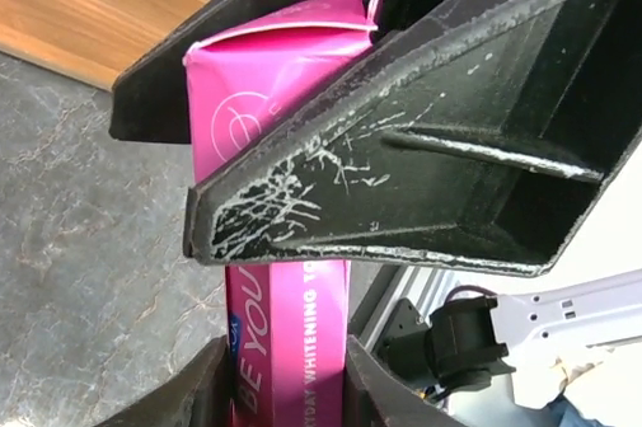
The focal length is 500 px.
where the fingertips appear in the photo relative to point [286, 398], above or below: above
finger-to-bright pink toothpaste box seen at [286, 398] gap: 35 mm
